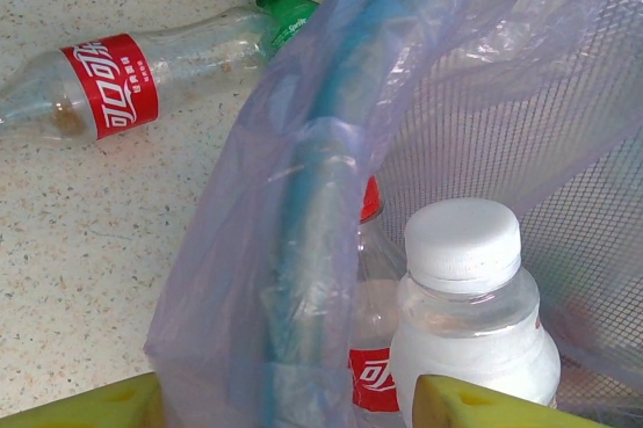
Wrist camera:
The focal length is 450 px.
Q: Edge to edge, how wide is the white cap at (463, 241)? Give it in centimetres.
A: roughly 4.0 centimetres
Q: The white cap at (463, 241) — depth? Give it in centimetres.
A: roughly 15.7 centimetres
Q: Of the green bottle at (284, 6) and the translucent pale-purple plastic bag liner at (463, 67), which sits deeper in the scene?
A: the green bottle
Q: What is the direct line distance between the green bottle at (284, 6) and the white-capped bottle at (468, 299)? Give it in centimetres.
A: roughly 30.8 centimetres
